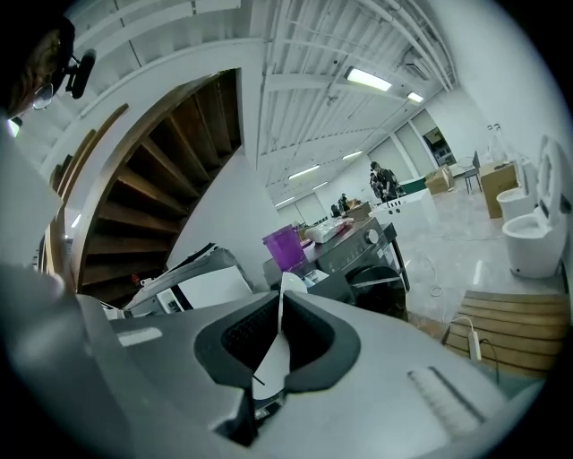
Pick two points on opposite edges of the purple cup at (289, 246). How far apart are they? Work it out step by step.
Real size ≈ 14.2 cm
Opposite edges: (272, 256), (299, 241)
Size in the image = √((299 - 272)² + (256 - 241)²) = 31 px
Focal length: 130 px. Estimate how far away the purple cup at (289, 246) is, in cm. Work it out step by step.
Distance = focal length · real size / size in the image = 130 · 14.2 / 31 = 59.5 cm
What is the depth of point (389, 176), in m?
2.922
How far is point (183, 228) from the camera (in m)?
1.594
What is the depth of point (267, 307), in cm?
8.8
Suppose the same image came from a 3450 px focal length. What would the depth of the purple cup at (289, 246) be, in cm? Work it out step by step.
Distance = focal length · real size / size in the image = 3450 · 14.2 / 31 = 1580.3 cm
